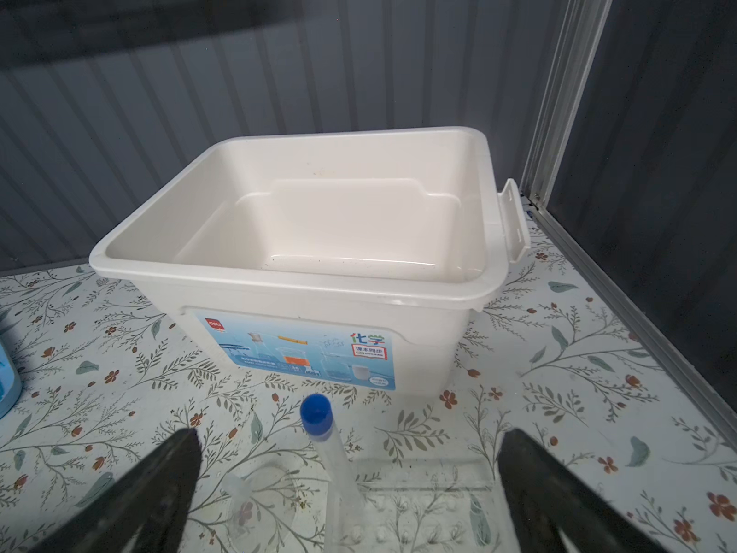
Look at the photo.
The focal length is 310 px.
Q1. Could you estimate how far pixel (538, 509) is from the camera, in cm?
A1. 8.4 centimeters

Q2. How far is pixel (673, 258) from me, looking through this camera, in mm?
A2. 370 millimeters

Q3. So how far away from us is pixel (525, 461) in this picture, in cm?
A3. 8.7 centimeters

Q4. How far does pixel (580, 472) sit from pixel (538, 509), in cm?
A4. 24.3 centimeters

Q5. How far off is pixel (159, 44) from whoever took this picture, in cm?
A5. 38.3 centimeters

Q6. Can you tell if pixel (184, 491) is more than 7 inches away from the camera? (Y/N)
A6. N

